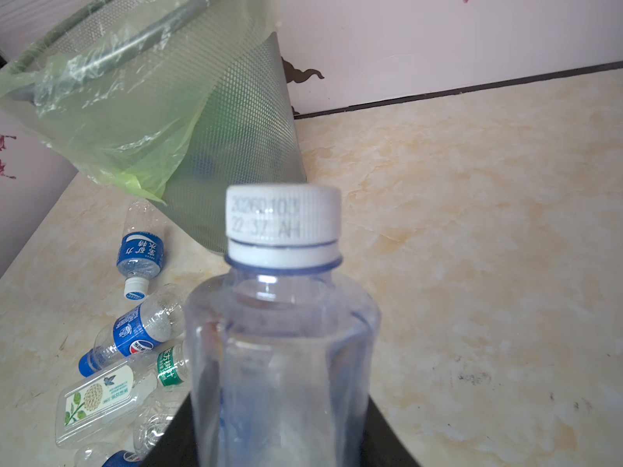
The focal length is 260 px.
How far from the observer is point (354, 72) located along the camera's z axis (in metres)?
0.50

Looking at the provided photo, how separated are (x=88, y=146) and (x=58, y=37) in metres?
0.20

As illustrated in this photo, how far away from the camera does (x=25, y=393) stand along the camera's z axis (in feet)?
1.11

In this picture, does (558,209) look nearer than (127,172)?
No

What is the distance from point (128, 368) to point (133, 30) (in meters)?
0.31

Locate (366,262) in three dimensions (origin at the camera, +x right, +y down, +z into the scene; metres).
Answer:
(0.067, 0.033, 0.350)

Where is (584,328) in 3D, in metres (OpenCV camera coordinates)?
(0.247, 0.081, 0.282)

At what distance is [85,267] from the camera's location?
17.36 inches

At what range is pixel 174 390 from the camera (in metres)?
0.27

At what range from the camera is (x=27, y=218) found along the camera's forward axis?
56.3 cm

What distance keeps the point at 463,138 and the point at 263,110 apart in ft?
1.05

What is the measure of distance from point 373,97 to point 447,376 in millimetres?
459

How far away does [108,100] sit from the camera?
150 mm

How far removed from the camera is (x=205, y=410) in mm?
63

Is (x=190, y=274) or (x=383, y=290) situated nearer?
(x=383, y=290)

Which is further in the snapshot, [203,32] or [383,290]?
[383,290]

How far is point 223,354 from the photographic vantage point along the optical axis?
0.201 feet
